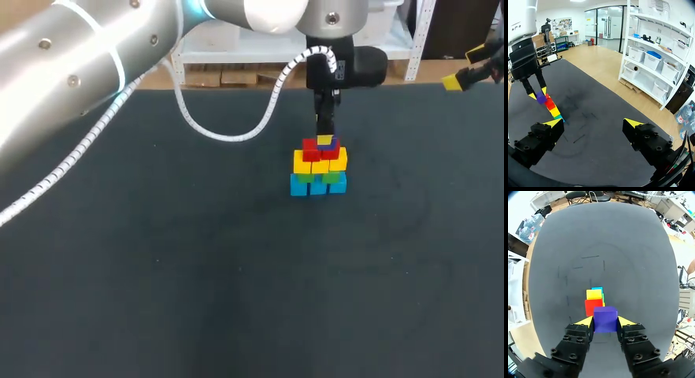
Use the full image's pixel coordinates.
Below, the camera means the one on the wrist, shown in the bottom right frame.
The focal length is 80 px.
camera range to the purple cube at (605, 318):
3.7 in
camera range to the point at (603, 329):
3.6 in
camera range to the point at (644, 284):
9.9 in
